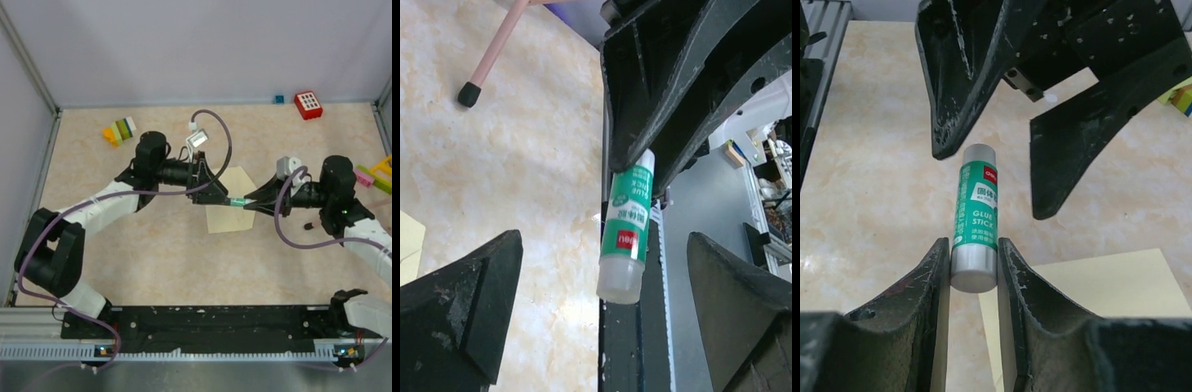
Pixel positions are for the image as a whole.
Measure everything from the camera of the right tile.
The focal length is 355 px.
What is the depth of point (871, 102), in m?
0.53
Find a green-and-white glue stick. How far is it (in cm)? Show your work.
Position in the image: (975, 204)
Opposite edges: (954, 218), (996, 219)
Size in pixels = sqrt((996 - 954)^2 + (219 - 218)^2) = 42 px
True size: about 1.8 cm
Distance from the camera = focal length * true size / size in pixels = 355 * 1.8 / 42 = 15.2 cm
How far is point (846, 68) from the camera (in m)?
0.57
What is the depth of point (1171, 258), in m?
0.41
